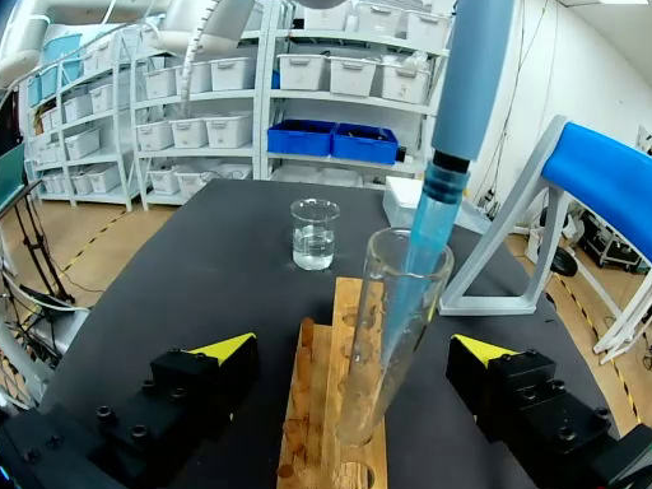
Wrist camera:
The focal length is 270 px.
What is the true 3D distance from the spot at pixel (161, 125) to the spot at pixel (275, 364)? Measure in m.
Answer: 2.14
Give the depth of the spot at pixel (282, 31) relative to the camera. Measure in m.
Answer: 1.26
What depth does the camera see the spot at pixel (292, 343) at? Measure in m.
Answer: 0.27
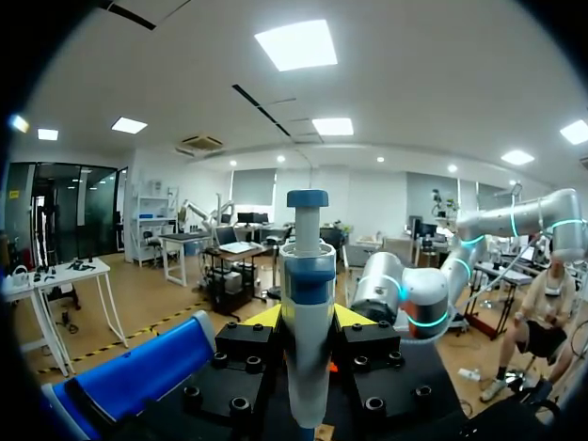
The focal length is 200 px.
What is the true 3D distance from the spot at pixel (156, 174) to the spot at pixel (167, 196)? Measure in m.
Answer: 0.63
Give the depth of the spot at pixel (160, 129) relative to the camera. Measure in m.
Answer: 2.71
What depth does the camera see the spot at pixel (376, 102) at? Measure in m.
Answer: 2.03
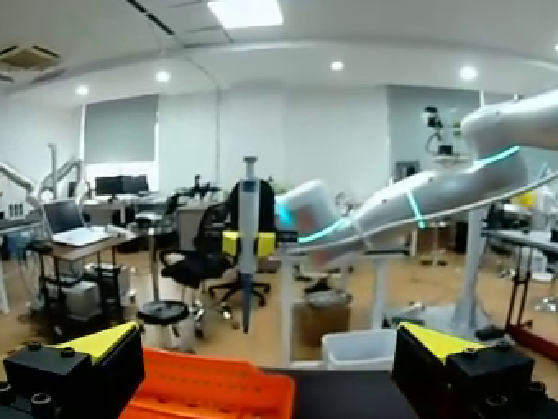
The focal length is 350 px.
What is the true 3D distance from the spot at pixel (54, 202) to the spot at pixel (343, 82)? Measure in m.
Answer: 4.35
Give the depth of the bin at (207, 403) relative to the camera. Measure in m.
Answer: 0.52
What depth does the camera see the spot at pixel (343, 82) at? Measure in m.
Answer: 5.01
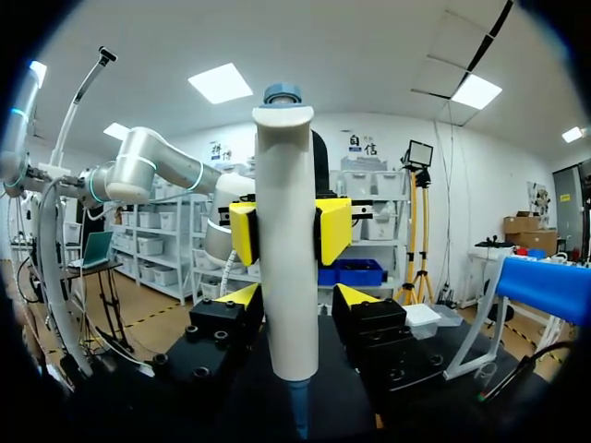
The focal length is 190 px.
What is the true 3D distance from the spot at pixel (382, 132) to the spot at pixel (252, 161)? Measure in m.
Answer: 1.71
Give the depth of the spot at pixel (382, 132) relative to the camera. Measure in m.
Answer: 2.25
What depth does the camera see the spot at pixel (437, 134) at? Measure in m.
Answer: 2.11
